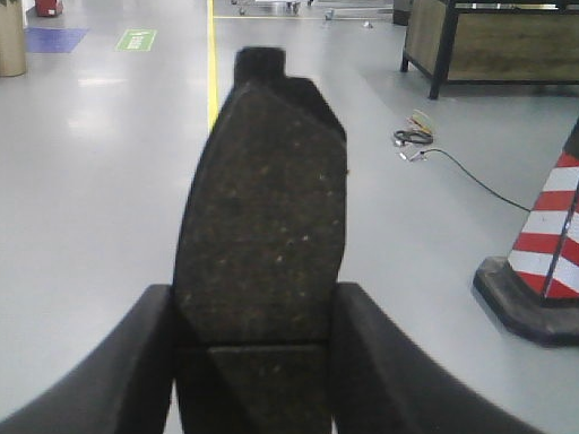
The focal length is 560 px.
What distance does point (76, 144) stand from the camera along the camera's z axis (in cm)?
263.9

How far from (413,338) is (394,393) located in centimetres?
159.2

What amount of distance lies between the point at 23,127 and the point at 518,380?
249.9 cm

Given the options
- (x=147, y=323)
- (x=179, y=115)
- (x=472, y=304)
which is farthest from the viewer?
(x=179, y=115)

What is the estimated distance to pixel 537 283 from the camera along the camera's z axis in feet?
5.458

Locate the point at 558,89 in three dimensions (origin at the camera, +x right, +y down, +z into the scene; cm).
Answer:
(176.2, -84.2, 375.8)

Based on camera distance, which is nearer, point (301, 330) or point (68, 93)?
point (301, 330)

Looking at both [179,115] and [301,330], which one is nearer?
[301,330]

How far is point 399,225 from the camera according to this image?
2.142 meters

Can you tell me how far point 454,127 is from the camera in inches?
120.99

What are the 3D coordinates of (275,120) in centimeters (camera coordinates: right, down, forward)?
(-0.3, -2.1, 11.8)

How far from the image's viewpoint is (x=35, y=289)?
1.685 metres

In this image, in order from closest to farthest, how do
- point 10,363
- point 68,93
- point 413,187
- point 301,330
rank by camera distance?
1. point 301,330
2. point 10,363
3. point 413,187
4. point 68,93

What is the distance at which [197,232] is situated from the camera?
0.117 m

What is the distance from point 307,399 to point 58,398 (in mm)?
63

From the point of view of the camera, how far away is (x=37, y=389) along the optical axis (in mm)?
1362

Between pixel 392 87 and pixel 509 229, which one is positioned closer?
pixel 509 229

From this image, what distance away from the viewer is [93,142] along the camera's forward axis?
104.72 inches

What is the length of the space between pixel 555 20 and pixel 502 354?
8.332 feet

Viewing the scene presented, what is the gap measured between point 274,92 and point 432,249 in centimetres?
196.5

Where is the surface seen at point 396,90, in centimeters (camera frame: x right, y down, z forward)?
(69.0, -81.6, 361.0)

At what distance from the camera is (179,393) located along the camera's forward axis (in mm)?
121

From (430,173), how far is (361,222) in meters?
0.580
